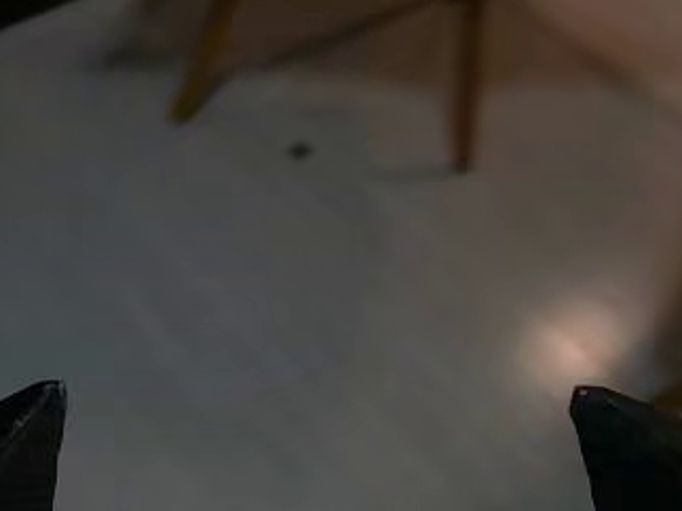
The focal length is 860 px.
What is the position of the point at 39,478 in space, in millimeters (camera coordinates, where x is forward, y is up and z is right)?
(92, -25, -34)

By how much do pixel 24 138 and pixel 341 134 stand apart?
366mm

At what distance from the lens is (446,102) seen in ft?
3.531

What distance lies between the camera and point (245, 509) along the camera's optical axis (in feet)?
2.551

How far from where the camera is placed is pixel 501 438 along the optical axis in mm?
847

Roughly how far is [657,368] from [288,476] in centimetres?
40.0

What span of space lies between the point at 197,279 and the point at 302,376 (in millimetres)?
151

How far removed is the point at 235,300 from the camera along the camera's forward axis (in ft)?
2.868

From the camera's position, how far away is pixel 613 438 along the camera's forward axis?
104 millimetres

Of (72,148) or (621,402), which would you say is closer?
(621,402)

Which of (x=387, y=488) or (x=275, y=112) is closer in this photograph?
(x=387, y=488)

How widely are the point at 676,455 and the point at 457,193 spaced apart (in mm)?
916

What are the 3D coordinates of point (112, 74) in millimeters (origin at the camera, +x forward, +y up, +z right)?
(1016, 217, -275)

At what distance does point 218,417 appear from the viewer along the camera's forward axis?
81.3 cm

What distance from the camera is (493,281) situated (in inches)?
36.86

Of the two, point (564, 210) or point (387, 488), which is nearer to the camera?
point (387, 488)

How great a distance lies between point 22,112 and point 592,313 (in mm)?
672

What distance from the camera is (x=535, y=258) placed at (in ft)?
3.159

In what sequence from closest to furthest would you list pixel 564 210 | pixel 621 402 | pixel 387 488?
pixel 621 402, pixel 387 488, pixel 564 210

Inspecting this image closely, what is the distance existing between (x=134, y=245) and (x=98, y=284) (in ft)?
0.191

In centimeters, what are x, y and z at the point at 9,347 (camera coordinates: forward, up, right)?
(80.8, -9.1, -32.6)

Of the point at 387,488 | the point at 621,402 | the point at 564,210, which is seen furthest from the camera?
the point at 564,210

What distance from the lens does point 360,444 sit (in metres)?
0.825
